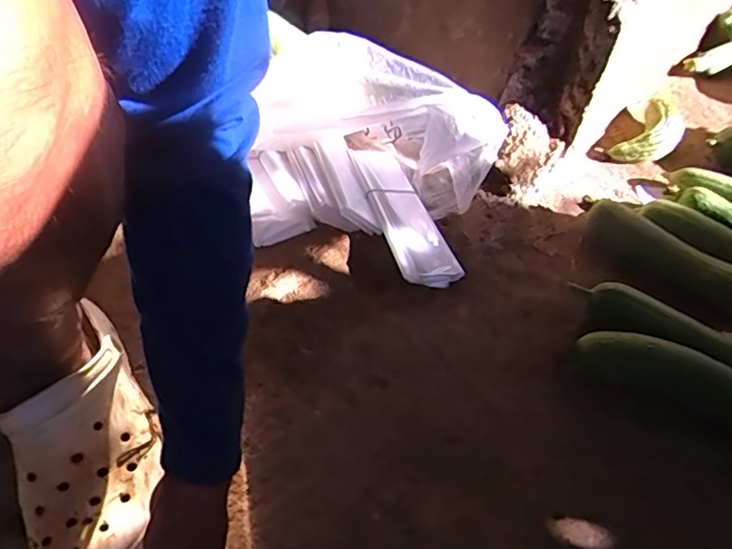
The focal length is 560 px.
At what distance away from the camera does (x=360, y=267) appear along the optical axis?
0.656 m

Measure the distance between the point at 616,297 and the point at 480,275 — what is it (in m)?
0.147

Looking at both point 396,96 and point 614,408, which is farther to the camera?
point 396,96

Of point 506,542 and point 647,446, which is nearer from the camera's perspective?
point 506,542

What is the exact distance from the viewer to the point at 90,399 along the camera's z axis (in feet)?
1.438

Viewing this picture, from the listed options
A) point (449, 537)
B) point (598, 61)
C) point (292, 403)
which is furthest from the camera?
point (598, 61)

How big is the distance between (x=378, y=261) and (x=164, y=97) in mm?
384

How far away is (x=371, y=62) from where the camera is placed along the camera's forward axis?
71.9 centimetres

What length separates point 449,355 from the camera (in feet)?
1.915

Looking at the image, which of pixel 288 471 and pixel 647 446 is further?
pixel 647 446

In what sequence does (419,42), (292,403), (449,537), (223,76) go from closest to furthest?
1. (223,76)
2. (449,537)
3. (292,403)
4. (419,42)

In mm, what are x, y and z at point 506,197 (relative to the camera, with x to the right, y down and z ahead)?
(188, -104, 750)

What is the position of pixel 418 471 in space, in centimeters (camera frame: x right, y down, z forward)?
(4.6, 17.4, 49.4)

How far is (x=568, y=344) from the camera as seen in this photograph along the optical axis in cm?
56.8

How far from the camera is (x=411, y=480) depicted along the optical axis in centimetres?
48.8

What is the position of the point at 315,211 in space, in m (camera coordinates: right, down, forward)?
(-0.059, -0.074, 0.647)

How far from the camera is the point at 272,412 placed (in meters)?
0.518

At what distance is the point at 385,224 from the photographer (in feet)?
2.175

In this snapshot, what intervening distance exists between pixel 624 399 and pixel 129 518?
1.518ft

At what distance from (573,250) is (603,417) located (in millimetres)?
227

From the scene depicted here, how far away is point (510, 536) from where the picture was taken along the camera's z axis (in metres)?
0.469

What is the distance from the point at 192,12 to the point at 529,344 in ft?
1.508

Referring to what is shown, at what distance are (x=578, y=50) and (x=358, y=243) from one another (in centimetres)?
35.2
